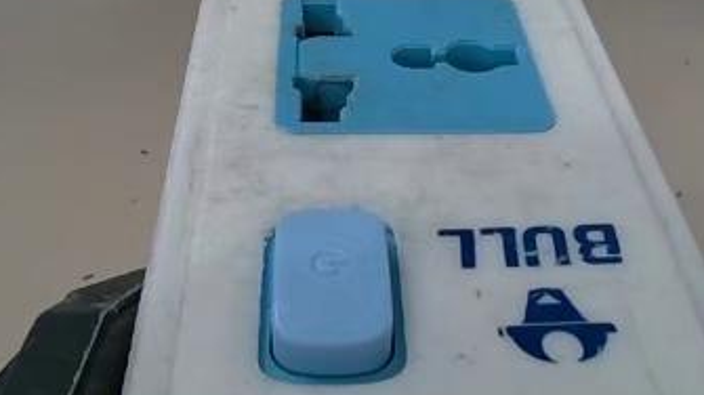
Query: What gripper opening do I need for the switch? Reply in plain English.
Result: That'd be about 1.0 cm.
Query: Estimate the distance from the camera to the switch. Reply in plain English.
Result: The camera is 6.8 cm from the switch.
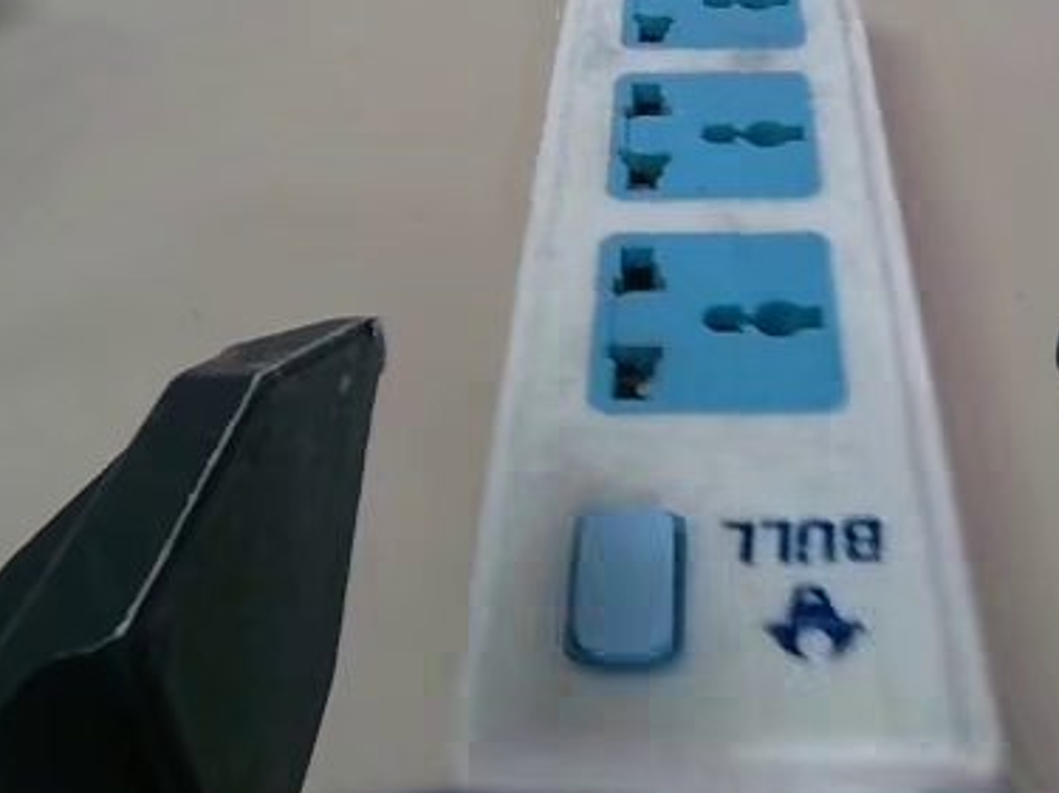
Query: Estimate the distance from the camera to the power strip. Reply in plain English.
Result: The camera is 11.3 cm from the power strip.
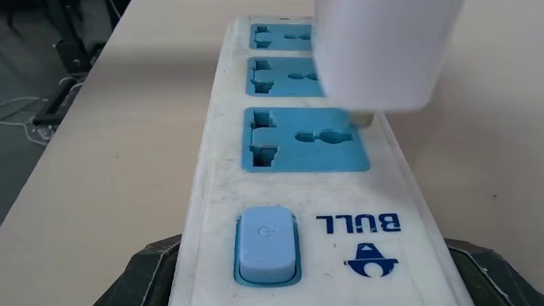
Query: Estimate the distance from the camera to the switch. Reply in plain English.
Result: The camera is 7.0 cm from the switch.
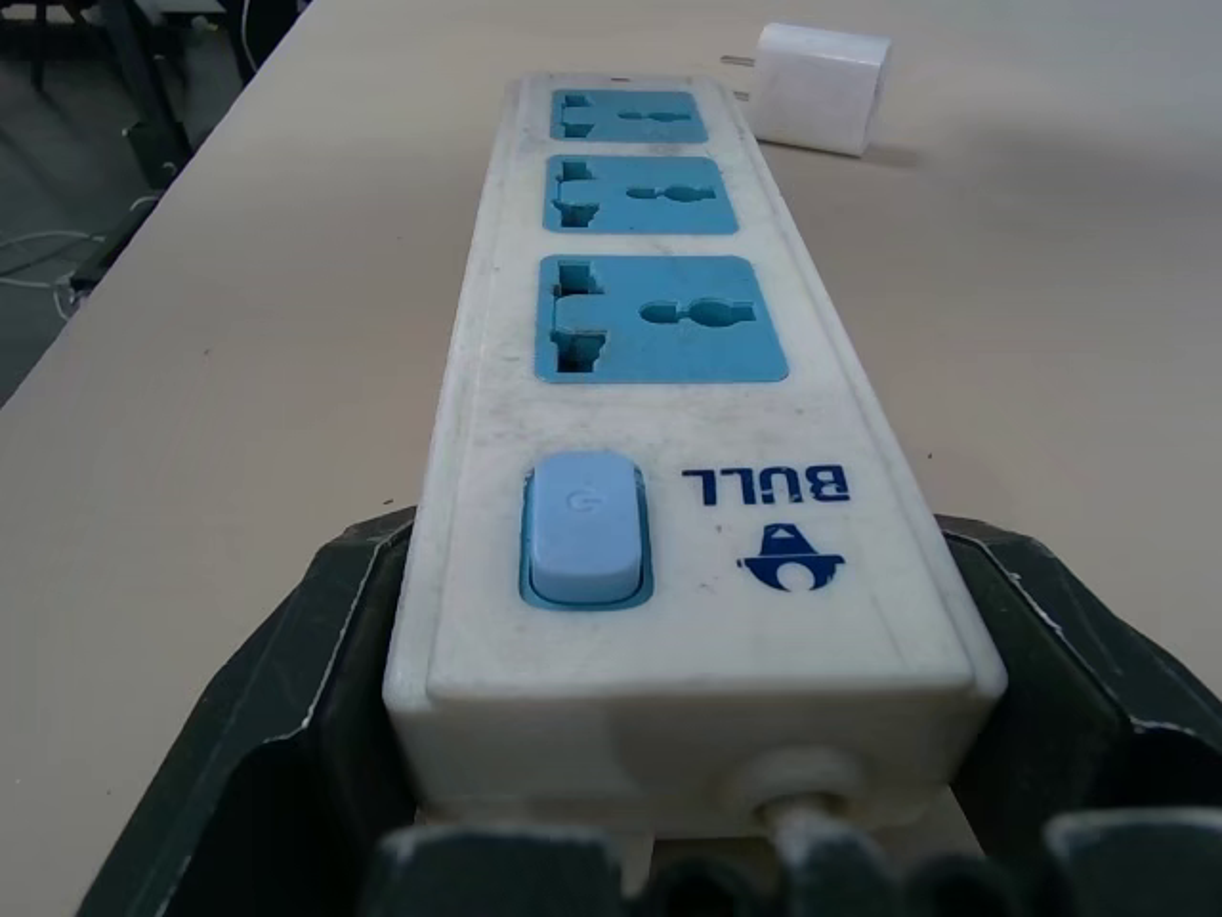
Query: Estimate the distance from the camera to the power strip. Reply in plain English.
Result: The camera is 6.7 cm from the power strip.
